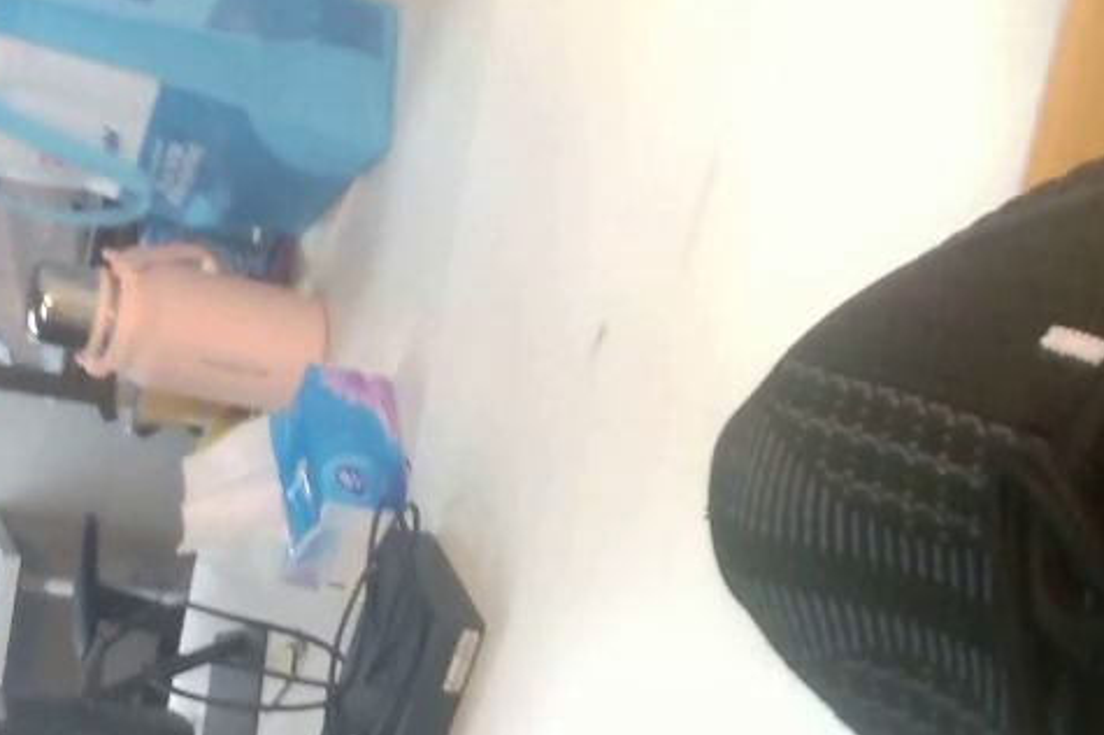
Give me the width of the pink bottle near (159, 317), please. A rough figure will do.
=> Around 12 centimetres across.
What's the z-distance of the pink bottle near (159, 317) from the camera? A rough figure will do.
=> That's 104 centimetres.
